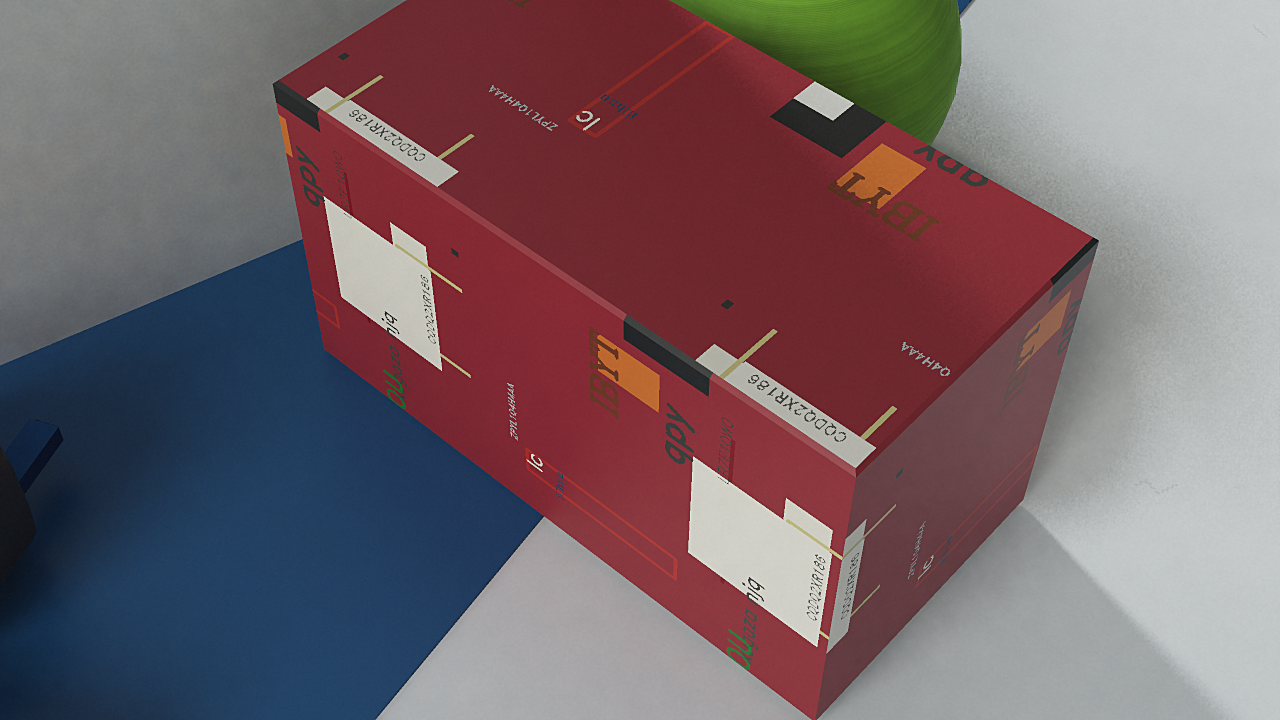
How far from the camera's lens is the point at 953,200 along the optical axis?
0.29 metres

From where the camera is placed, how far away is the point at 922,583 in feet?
1.02

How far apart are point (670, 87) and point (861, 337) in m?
0.07

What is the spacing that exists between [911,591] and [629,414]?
0.06m

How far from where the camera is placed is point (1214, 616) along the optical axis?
32.2cm

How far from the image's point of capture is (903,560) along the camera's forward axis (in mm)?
295

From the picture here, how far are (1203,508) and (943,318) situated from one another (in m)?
0.10

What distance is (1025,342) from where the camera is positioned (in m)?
0.28

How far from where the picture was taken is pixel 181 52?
1.092 ft

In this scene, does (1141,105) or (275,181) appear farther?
(1141,105)

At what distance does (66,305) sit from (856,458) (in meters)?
0.18

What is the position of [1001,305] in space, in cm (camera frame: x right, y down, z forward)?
(5.6, -0.9, 27.3)

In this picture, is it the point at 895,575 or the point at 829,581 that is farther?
the point at 895,575

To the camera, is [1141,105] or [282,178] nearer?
[282,178]

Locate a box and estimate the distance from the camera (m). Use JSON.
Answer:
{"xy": [686, 309], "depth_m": 0.272}

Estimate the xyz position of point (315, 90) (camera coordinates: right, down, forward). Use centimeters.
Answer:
(-5.7, -4.7, 30.5)

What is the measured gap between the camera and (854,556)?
0.27 metres

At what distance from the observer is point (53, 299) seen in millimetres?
355
